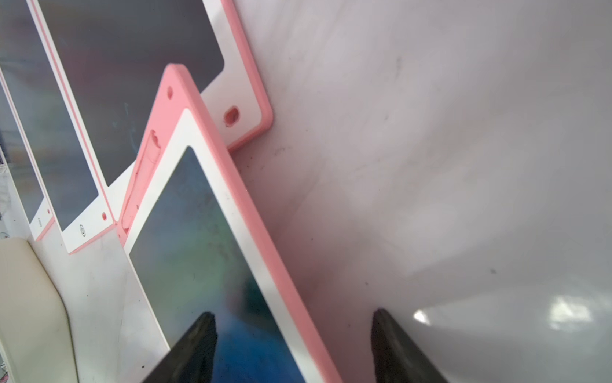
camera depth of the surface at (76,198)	9.4 in
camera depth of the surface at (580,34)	2.2 in
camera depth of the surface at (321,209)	3.8 in
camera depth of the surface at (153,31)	4.8 in
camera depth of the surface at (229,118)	4.3 in
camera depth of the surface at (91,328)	13.3 in
